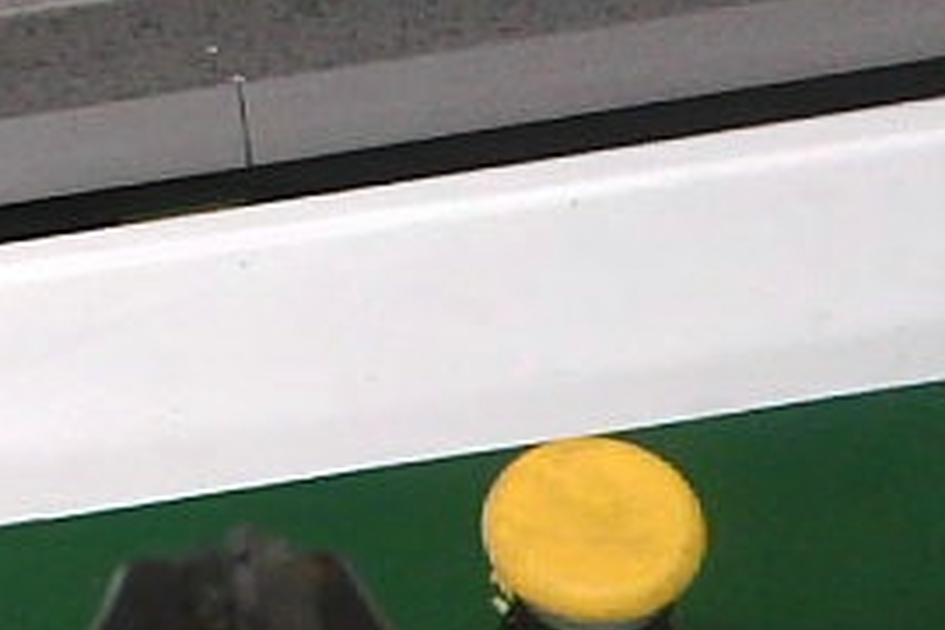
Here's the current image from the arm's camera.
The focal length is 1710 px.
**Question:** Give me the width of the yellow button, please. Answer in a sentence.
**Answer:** The estimated width of the yellow button is 3.6 cm.

